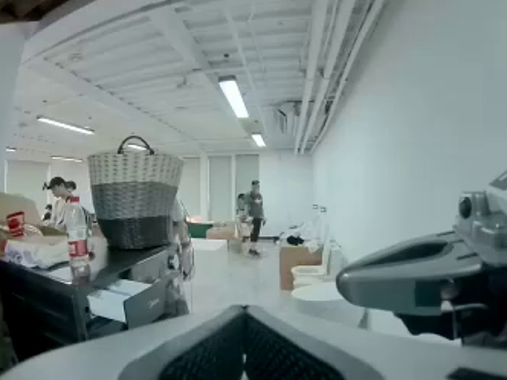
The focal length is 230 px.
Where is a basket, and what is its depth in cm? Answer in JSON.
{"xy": [135, 186], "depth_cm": 88.4}
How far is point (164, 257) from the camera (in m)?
0.893
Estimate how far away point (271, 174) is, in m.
4.743
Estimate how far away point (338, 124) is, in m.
2.915
